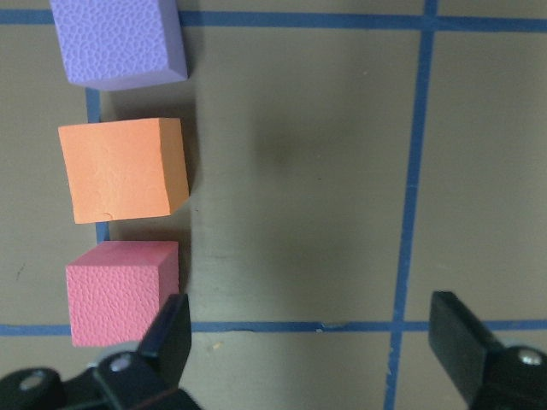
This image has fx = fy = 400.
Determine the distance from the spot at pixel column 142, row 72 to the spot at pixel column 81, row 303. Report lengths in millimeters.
153
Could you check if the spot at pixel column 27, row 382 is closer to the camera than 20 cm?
Yes
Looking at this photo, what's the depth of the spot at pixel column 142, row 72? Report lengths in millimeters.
227
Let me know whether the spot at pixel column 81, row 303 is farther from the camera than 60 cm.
No
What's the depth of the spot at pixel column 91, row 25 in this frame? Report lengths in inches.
9
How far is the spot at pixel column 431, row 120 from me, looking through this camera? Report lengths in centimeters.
30
